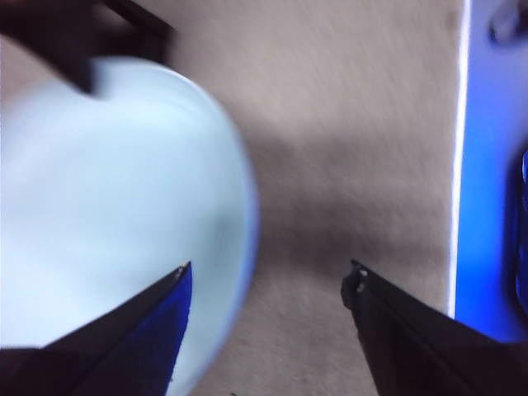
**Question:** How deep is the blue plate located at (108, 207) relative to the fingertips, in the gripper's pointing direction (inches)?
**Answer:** 4.9 inches

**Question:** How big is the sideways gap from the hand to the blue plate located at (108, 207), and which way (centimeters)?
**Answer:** left by 11.0 centimeters

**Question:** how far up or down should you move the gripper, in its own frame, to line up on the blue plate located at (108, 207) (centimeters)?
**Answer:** down by 2.4 centimeters

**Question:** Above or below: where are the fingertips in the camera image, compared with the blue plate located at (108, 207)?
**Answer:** below

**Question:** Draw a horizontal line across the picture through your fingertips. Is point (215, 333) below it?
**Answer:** yes

